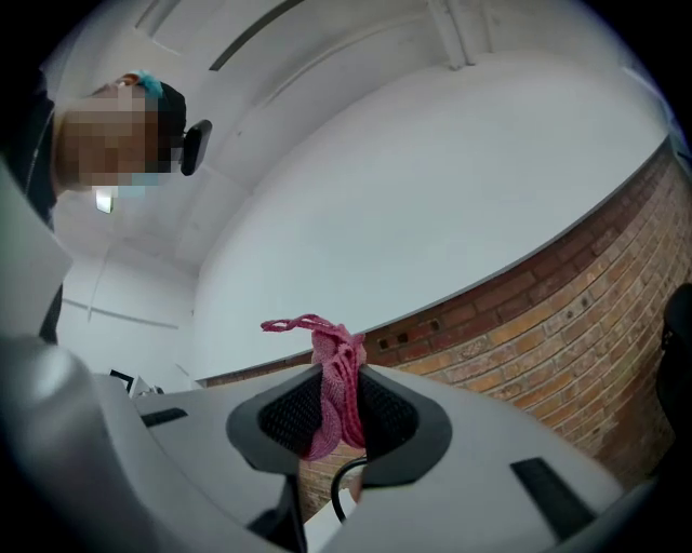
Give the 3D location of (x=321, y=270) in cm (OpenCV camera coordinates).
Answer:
(-7.9, -6.1, 63.1)

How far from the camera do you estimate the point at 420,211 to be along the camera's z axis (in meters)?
0.46

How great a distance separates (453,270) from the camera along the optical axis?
381mm

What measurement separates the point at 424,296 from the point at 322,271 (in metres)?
0.38

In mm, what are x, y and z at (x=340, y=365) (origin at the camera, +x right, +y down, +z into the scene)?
(-1, 51, 99)

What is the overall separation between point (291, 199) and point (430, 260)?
0.88 metres

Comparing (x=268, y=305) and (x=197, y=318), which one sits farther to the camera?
(x=197, y=318)

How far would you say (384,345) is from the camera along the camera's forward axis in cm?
58.1

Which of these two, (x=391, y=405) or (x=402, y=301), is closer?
(x=391, y=405)

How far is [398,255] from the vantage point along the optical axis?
47.6cm

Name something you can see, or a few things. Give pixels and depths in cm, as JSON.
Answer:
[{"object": "pink cloth", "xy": [334, 389], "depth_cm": 9.6}]

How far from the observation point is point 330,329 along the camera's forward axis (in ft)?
0.37

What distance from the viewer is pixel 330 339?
11.0 cm

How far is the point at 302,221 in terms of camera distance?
78.5cm

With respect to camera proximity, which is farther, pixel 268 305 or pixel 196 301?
pixel 196 301

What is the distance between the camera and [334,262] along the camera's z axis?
60.3cm

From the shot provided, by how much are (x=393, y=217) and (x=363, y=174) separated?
0.983 feet

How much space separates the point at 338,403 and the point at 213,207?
2231mm
